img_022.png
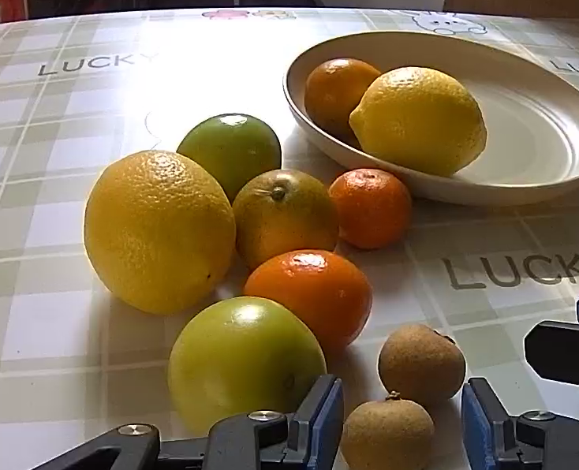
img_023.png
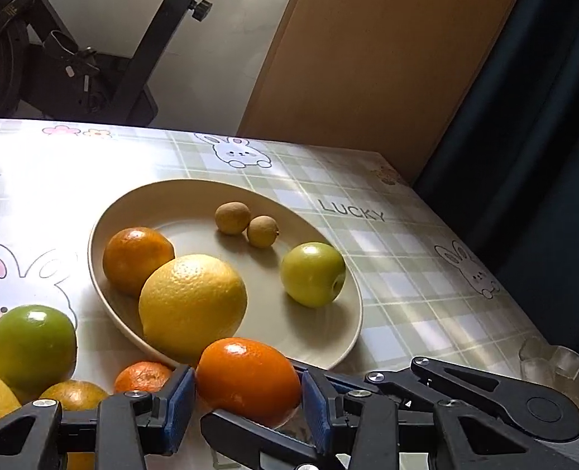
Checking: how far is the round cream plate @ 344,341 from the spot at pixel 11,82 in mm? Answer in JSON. {"result_mm": 1106}
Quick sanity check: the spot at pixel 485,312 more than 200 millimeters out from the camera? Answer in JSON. {"result": true}
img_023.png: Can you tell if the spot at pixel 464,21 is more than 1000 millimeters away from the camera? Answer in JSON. {"result": false}
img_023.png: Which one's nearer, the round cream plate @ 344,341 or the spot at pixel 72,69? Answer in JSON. {"result": "round cream plate @ 344,341"}
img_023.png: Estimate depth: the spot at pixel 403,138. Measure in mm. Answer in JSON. {"result_mm": 671}
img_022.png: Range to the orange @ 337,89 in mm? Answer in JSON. {"result_mm": 297}
